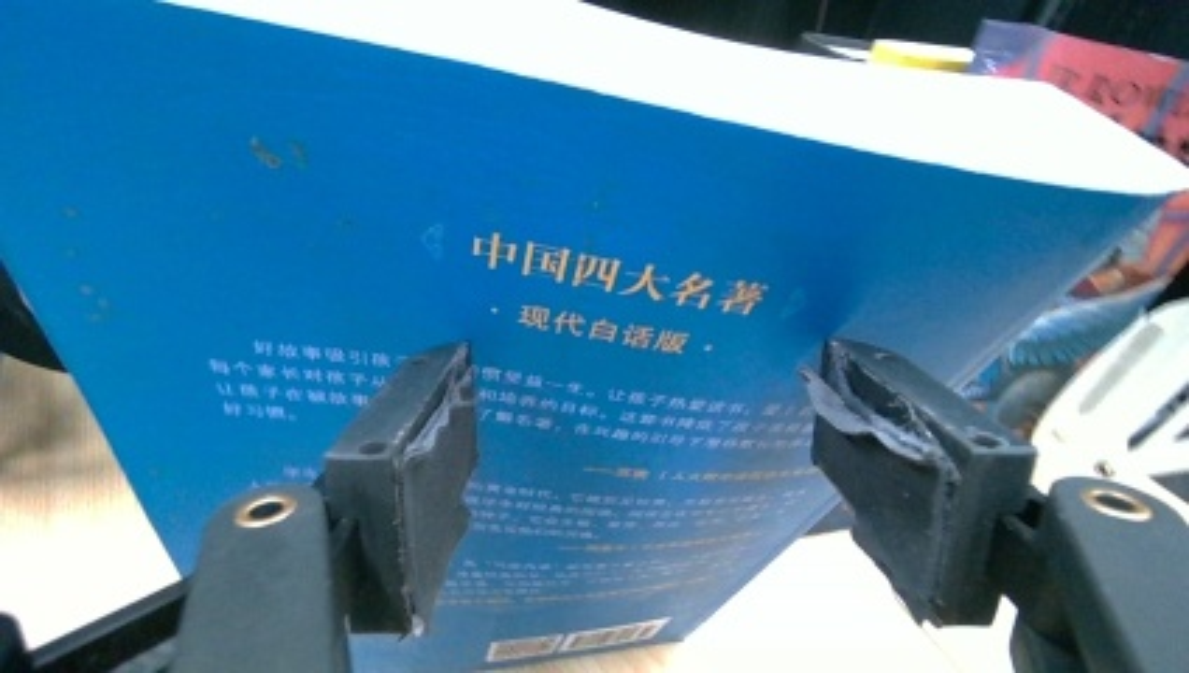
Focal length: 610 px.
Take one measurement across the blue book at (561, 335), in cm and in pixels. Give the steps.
Physical span ~ 17.4 cm
Edges: (51, 335), (1010, 335)
Span in the image = 1010 - 51 = 959 px
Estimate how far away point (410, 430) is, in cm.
7.3
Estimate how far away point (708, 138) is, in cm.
7.5
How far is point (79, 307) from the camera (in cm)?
10.6
